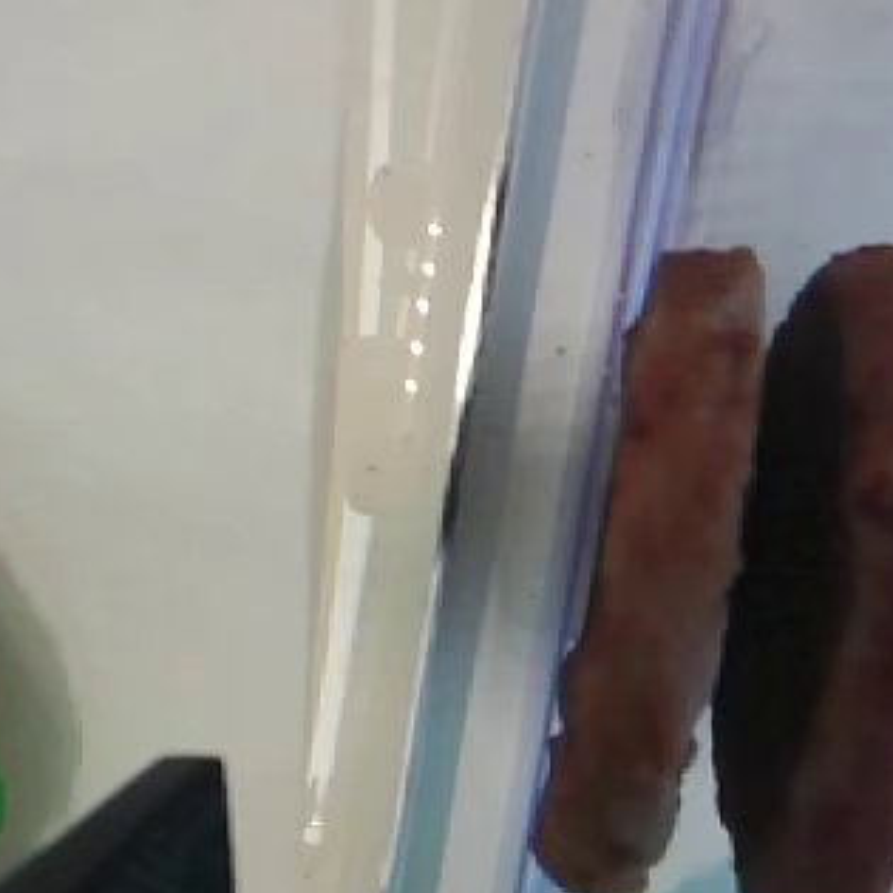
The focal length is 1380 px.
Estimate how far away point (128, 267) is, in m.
0.225
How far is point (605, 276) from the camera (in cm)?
23.1
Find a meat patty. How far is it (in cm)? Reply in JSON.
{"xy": [639, 670], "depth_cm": 14.9}
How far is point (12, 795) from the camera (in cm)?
24.6
